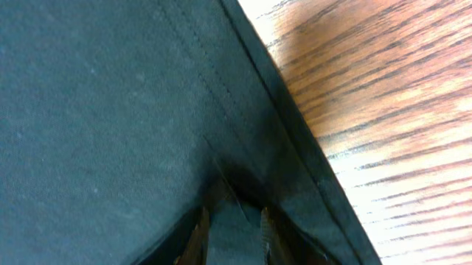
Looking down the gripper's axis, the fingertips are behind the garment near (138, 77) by 0.024 meters.
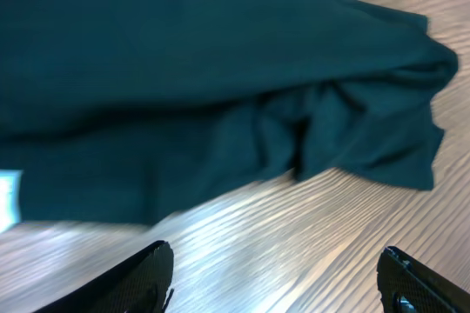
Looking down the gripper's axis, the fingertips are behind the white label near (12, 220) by 0.060 meters.
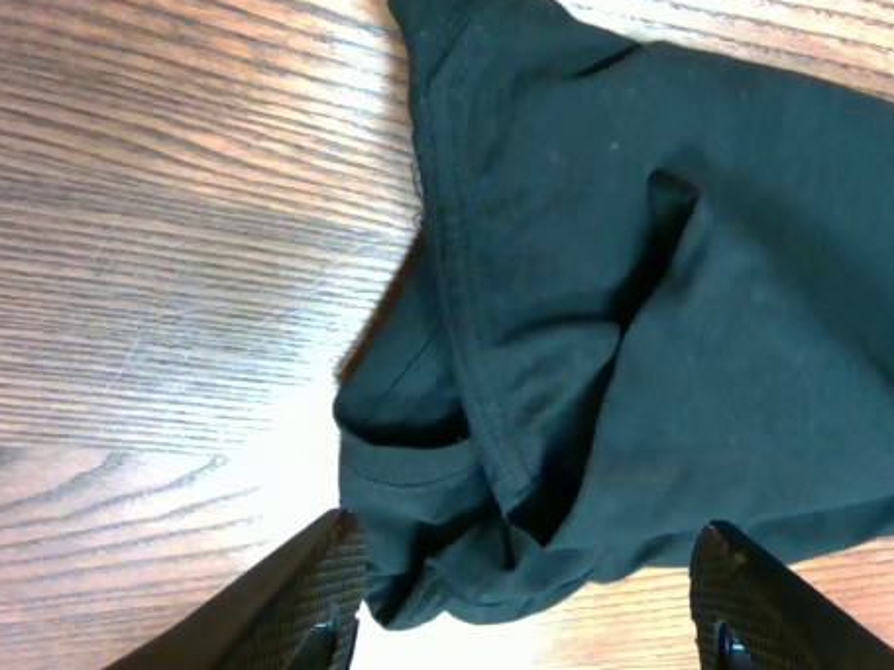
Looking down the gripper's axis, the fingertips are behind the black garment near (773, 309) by 0.140 meters.
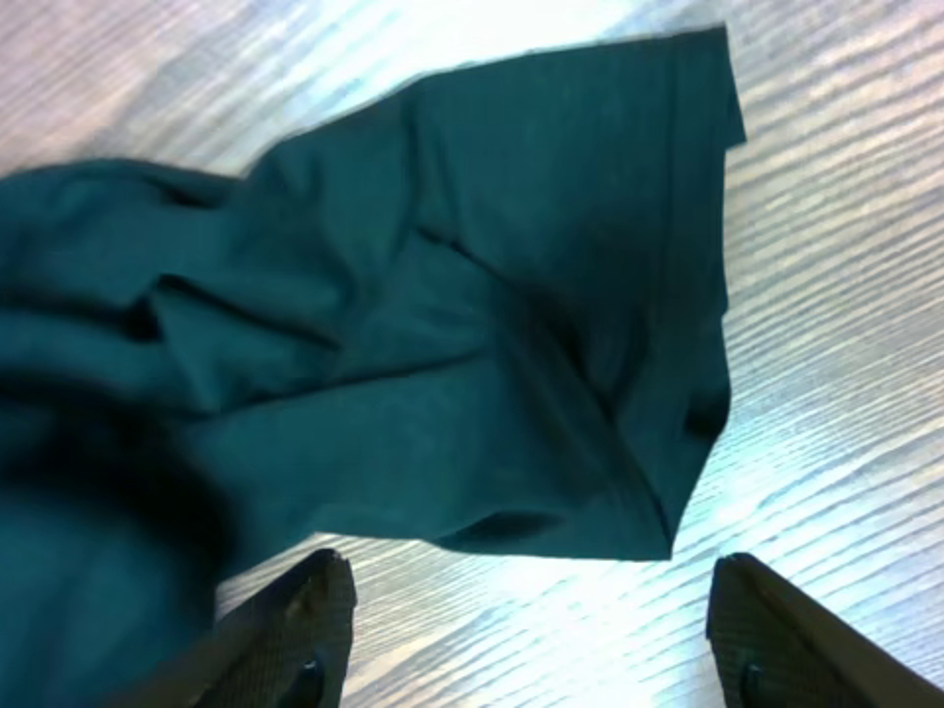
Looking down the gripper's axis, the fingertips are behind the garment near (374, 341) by 0.184 meters.
